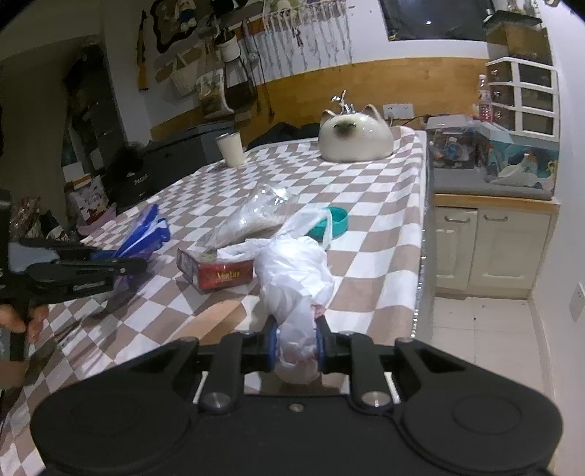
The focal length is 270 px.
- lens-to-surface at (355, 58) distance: 1.23 meters
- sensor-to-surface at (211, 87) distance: 1.59 meters
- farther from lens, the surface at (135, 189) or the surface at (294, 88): the surface at (135, 189)
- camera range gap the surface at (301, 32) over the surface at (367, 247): 0.96 meters
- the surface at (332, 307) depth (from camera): 0.21 meters
